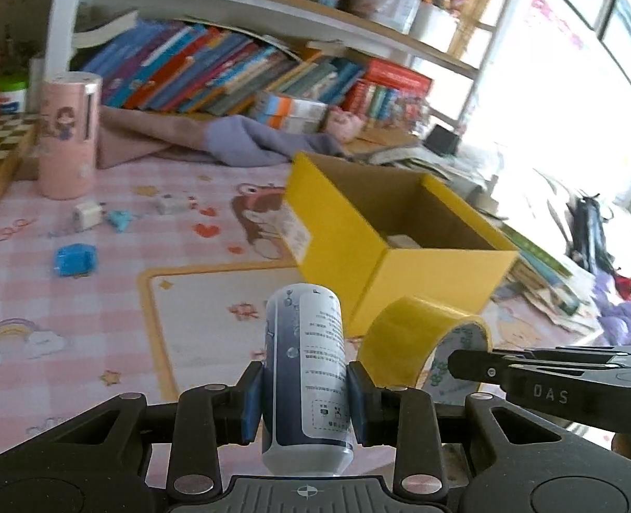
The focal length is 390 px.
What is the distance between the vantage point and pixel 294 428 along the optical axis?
0.11m

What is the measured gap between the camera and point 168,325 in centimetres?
34.9

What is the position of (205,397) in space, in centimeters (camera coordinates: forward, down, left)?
(9.1, 3.5, 2.8)

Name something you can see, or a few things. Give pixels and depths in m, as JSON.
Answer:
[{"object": "white block", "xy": [169, 204], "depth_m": 0.517}, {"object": "white plug", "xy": [86, 215], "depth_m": 0.408}, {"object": "pink cylinder", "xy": [67, 136], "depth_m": 0.406}]

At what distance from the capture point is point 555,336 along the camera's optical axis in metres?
0.56

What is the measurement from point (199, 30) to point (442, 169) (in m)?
0.58

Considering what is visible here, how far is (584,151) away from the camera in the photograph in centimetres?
181.5

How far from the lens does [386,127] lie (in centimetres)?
92.5

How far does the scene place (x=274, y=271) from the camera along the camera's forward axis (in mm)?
471

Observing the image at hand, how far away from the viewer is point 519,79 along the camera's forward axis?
4.388ft

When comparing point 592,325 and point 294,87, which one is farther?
point 294,87

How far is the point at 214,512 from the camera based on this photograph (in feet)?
0.17

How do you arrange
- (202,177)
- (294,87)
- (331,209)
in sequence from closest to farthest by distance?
(331,209) < (202,177) < (294,87)

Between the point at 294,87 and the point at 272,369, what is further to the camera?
the point at 294,87

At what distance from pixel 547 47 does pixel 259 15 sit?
125.0cm

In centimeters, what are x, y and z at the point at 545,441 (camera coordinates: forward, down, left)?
(6.9, 4.1, -5.2)

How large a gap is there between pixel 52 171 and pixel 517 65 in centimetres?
159.4

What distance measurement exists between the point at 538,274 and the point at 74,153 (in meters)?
0.78
